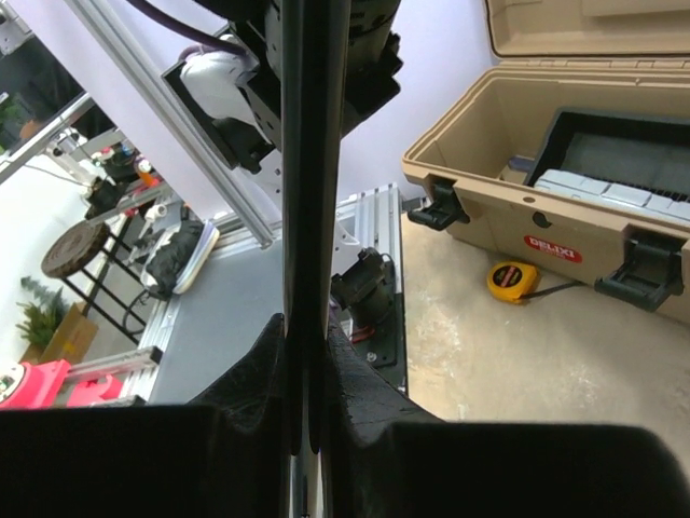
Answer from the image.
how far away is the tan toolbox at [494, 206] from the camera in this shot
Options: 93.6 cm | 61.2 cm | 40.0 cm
61.2 cm
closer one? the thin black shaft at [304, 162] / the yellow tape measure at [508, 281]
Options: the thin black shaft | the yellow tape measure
the thin black shaft
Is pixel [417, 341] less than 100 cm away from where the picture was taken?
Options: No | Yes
Yes
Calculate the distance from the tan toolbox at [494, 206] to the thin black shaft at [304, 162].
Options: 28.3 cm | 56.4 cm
56.4 cm
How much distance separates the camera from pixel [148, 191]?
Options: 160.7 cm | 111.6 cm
160.7 cm
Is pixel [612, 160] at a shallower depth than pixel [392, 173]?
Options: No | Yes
Yes
